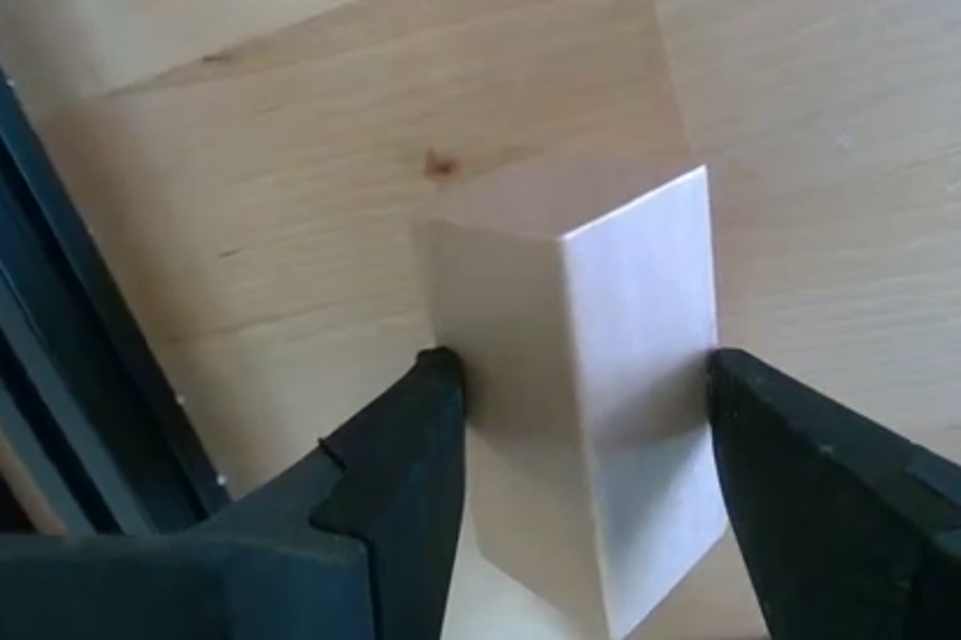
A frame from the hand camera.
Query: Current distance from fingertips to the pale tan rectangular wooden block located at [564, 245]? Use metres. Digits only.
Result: 0.032
